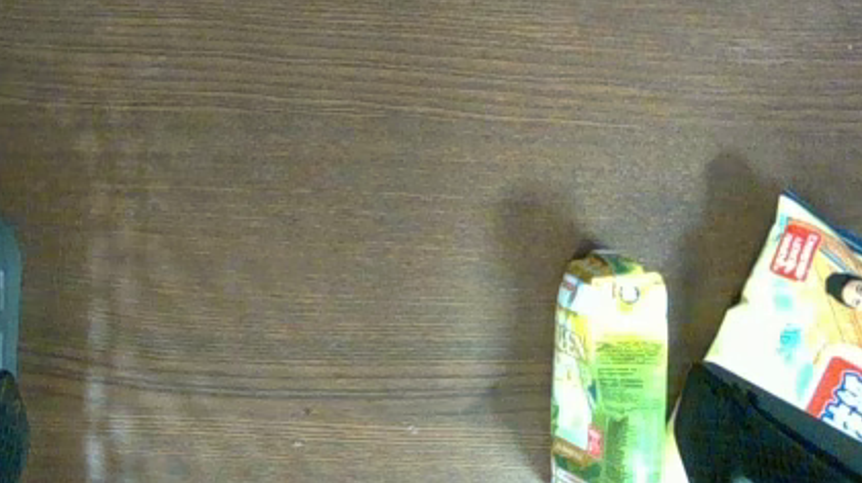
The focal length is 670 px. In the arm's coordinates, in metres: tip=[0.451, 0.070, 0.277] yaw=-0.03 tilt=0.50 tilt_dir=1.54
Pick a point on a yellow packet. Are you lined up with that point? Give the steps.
Yellow packet: pixel (611, 318)
Spot straight below the gripper: (355, 250)
Error right in the picture ≈ 0.129 m
Error up in the picture ≈ -0.029 m
Picture right, in the arm's axes = (cos(yaw), sin(yaw)) = (cos(-0.03), sin(-0.03)) = (1.000, -0.030)
Picture up, in the arm's axes = (-sin(yaw), cos(yaw)) = (0.030, 1.000)
Move = error right × picture right + error up × picture up = 0.129 × (1.000, -0.030) + (-0.029) × (0.030, 1.000) = (0.128, -0.033) m
New position = tip + move = (0.451, 0.070) + (0.128, -0.033) = (0.579, 0.037) m
Distance to move = √(0.128² + (-0.033)²) = 0.132 m
Lined up (within 0.02 m)? 0.132 ≥ 0.02, so no
